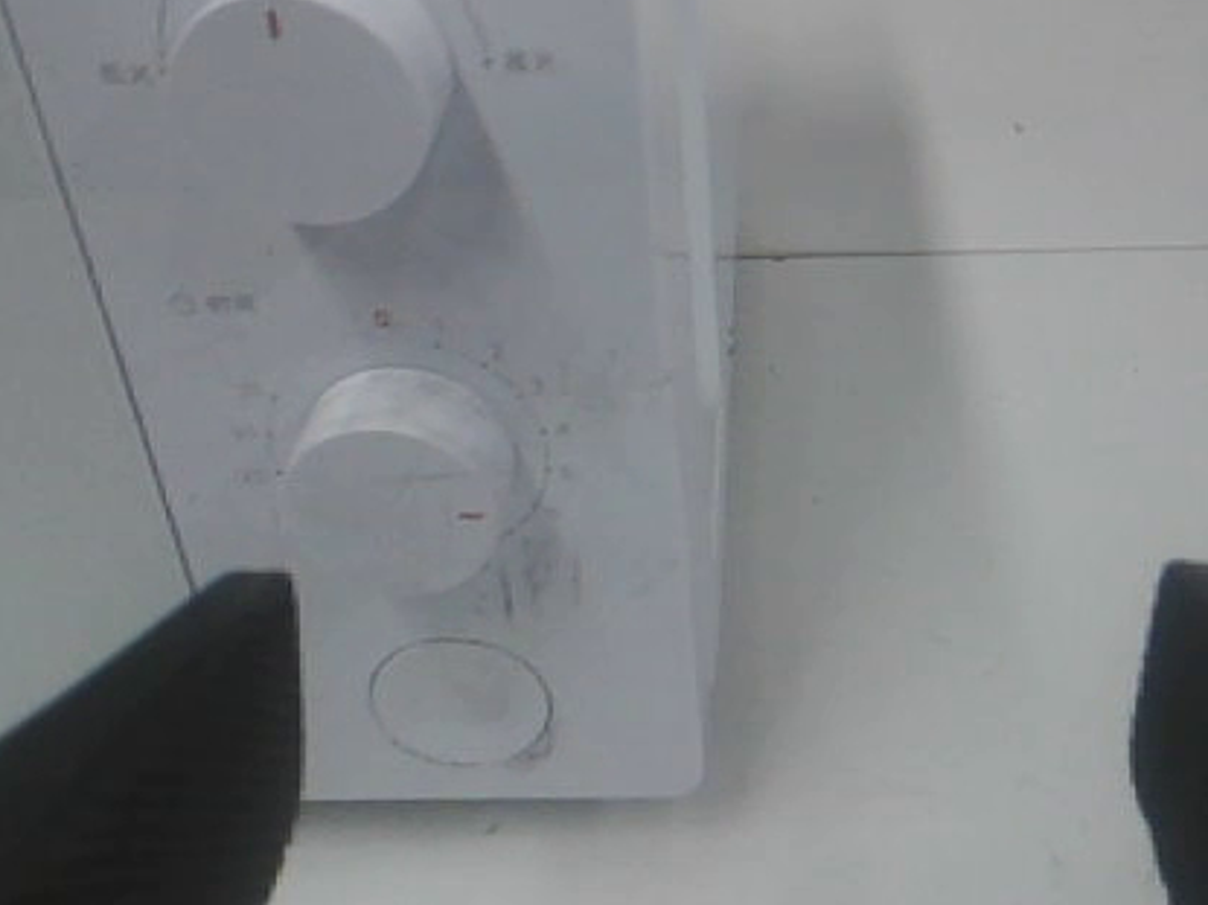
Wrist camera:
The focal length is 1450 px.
[INFO] grip width for the button: 35 mm
[INFO] the button depth value: 287 mm
